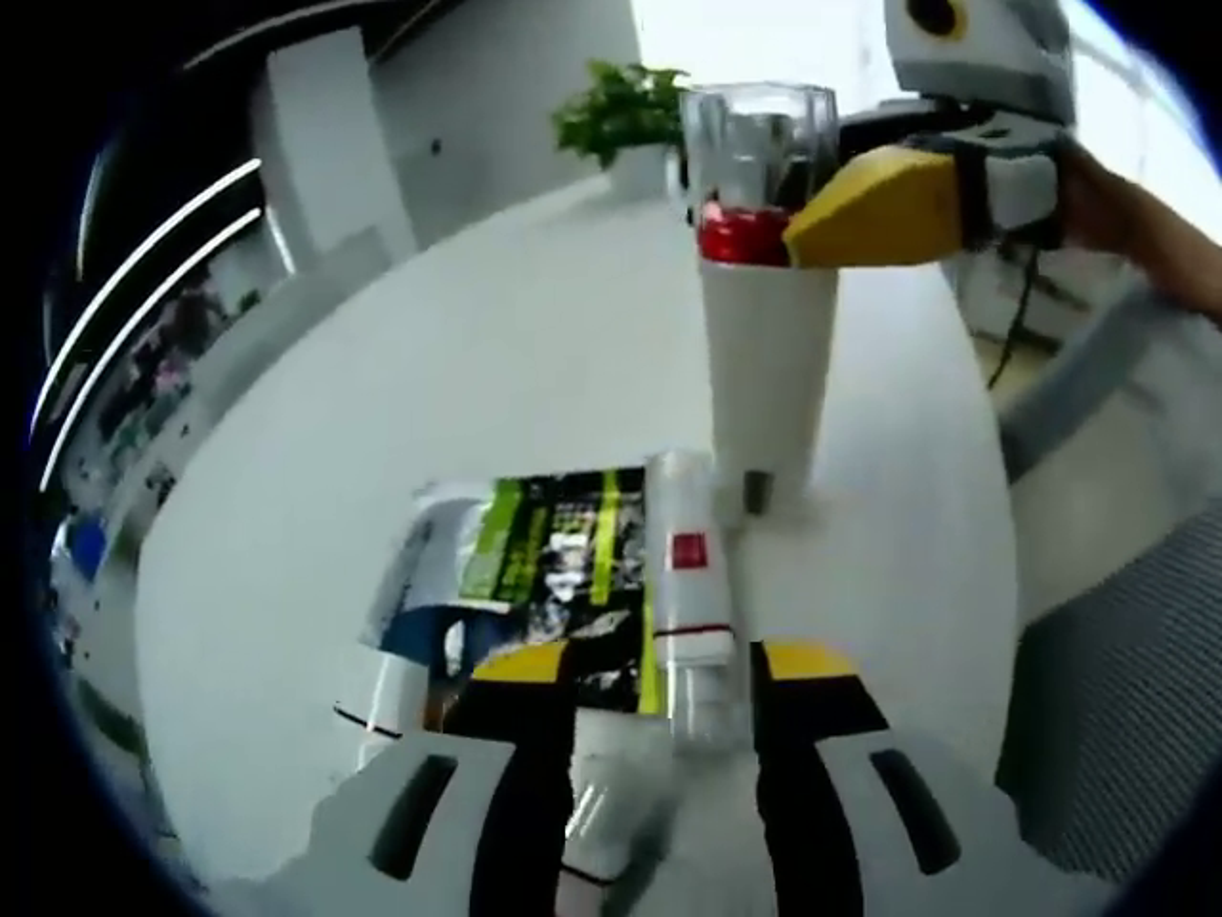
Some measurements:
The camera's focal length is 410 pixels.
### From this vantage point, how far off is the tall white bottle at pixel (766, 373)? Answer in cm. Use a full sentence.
The estimated depth of the tall white bottle at pixel (766, 373) from the camera is 11.0 cm.

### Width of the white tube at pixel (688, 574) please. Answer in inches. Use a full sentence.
Measured across, the white tube at pixel (688, 574) comes to 1.1 in.

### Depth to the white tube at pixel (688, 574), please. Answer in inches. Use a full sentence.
The camera is separated from the white tube at pixel (688, 574) by 5.4 in.

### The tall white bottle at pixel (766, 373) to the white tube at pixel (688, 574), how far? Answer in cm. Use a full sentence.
Between the tall white bottle at pixel (766, 373) and the white tube at pixel (688, 574), the distance is 7.2 cm.

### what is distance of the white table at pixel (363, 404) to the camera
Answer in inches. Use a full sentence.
In this image, the depth of the white table at pixel (363, 404) is roughly 12.7 in.

